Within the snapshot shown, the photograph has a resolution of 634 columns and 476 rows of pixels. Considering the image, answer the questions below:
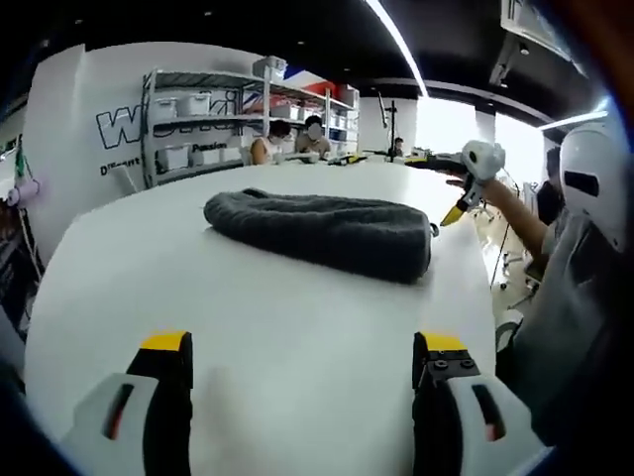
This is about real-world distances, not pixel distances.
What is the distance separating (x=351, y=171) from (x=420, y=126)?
555.9 centimetres

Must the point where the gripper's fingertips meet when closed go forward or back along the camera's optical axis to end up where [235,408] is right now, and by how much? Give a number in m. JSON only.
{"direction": "back", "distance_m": 0.031}

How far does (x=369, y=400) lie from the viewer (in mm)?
102

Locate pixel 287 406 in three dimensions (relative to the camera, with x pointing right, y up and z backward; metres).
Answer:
(-0.015, -0.104, -0.100)

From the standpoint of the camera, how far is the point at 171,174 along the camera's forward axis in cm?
166.5

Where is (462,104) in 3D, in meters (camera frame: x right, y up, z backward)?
(4.072, 3.643, -3.640)

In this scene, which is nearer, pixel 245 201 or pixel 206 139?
pixel 245 201

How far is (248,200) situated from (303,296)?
0.700 ft

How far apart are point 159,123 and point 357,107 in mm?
4588

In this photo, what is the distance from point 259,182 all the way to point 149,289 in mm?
575

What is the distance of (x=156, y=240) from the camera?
29.3 cm

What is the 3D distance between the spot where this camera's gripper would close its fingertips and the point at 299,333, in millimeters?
41

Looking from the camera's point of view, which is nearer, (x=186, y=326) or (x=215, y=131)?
(x=186, y=326)

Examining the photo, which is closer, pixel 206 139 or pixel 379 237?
pixel 379 237

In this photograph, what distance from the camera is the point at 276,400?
10.3 centimetres

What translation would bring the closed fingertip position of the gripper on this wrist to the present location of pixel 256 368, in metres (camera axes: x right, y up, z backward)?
(-0.037, -0.041, 0.000)

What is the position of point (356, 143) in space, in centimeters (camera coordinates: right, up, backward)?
(116.1, 250.4, -497.1)

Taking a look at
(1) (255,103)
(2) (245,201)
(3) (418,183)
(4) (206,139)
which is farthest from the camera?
(1) (255,103)

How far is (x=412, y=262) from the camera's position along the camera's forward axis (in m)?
0.20

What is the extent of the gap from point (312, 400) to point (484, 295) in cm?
22.6

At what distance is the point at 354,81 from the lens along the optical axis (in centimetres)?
417.5

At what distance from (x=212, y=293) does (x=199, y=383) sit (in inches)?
4.05

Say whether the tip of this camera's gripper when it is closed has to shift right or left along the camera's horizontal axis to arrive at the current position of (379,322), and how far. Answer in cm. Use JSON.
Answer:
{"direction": "right", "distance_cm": 6.2}

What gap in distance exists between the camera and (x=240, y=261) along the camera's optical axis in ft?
0.82

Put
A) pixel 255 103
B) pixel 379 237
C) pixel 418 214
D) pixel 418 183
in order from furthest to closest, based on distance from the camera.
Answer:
pixel 255 103
pixel 418 183
pixel 418 214
pixel 379 237

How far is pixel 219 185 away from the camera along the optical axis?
26.47 inches

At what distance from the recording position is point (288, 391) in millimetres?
110
